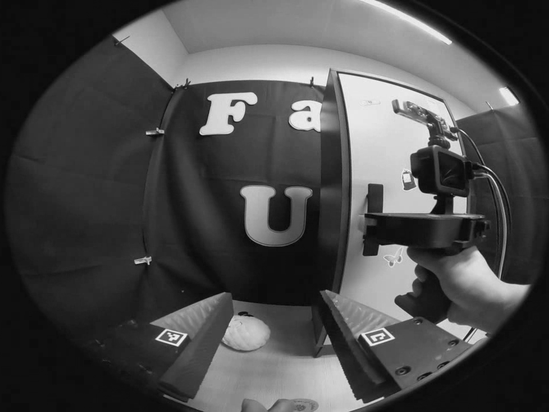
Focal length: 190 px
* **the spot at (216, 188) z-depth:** 875 mm
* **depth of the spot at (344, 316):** 93 mm
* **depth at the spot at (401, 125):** 320 mm
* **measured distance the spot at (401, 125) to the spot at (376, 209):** 254 mm
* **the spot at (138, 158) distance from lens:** 683 mm
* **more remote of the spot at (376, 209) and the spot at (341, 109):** the spot at (341, 109)
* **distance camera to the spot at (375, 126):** 332 mm
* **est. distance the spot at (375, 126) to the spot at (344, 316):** 415 mm
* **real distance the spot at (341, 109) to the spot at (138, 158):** 878 mm
